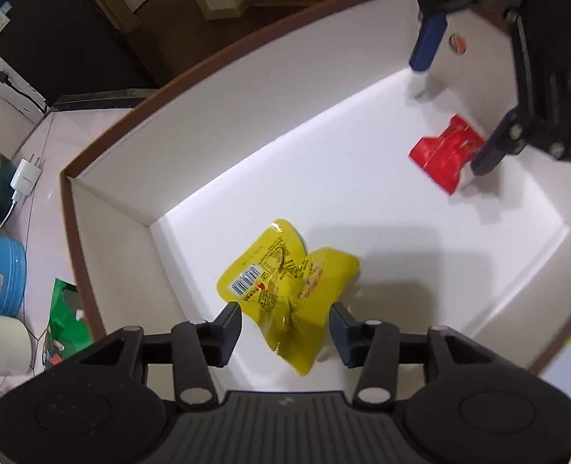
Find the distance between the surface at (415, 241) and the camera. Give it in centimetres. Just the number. 22.5
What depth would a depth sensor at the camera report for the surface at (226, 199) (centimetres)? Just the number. 26.7
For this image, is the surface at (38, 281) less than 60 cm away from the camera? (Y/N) Y.
